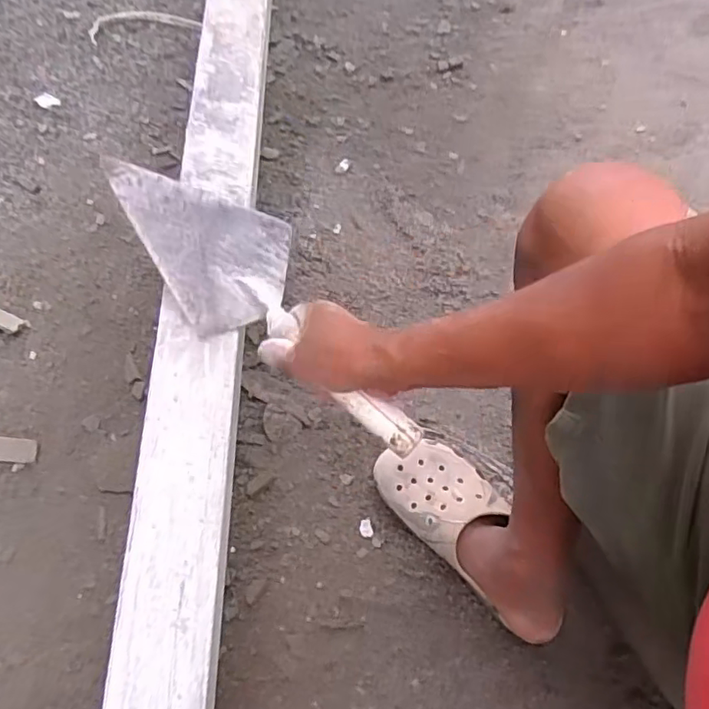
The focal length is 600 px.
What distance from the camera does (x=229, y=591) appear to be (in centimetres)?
67.6

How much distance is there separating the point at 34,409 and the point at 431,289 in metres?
0.566

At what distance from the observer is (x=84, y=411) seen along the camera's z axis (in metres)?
0.787

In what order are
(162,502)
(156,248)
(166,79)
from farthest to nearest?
1. (166,79)
2. (156,248)
3. (162,502)

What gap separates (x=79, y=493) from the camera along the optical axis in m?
0.727

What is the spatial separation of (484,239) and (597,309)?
0.615 m

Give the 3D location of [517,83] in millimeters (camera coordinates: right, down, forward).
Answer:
(286, -465, 1101)

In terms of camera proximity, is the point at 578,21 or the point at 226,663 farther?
the point at 578,21

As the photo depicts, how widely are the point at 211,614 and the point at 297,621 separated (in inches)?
8.81

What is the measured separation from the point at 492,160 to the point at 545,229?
57.2 cm

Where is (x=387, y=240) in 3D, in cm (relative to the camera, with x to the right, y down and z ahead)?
(5.3, -17.2, 95.6)

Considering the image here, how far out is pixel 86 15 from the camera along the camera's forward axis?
3.990 ft

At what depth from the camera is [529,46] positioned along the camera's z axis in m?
1.133

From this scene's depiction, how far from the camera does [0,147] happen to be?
1030 millimetres

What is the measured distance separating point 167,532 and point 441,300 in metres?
0.540

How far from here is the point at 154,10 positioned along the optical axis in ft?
4.115

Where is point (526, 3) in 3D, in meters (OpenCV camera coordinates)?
(0.330, -0.656, 1.217)

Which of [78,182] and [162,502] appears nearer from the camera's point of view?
[162,502]

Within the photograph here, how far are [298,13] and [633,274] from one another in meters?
1.123

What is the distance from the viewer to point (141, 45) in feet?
3.956

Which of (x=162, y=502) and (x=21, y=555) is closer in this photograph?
(x=162, y=502)

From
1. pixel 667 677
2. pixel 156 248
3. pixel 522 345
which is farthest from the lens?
pixel 667 677

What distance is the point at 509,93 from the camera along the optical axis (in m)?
1.092
